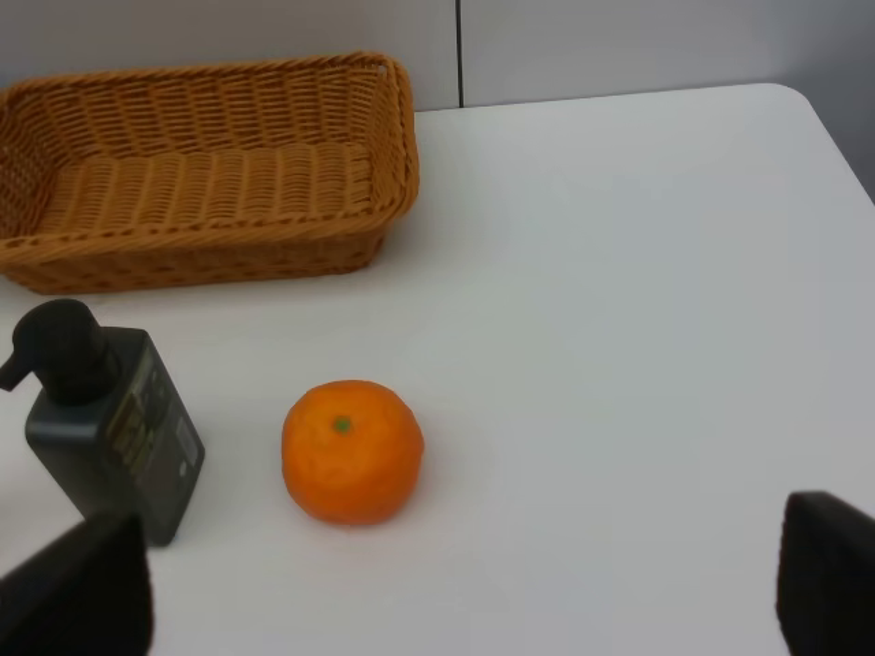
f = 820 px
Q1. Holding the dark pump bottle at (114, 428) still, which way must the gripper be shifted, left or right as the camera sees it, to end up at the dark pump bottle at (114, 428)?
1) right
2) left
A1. 2)

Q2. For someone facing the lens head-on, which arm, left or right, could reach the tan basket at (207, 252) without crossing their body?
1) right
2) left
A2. 1)

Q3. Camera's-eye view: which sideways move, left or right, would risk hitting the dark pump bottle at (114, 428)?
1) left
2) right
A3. 1)

